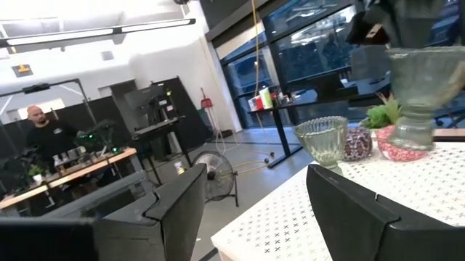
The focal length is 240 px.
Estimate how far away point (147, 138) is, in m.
3.312
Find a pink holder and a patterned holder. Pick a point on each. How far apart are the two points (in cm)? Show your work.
Pink holder: pixel (391, 153), depth ~ 32.4 cm
Patterned holder: pixel (359, 143), depth ~ 35.3 cm
Offset across the image ~ 3.2 cm
Depth offset = 35.3 - 32.4 = 2.9 cm
Straight-line distance = sqrt(offset across the image**2 + depth offset**2) = sqrt(3.2**2 + 2.9**2) = 4.3 cm
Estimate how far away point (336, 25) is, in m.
3.122
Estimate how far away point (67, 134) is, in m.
2.860
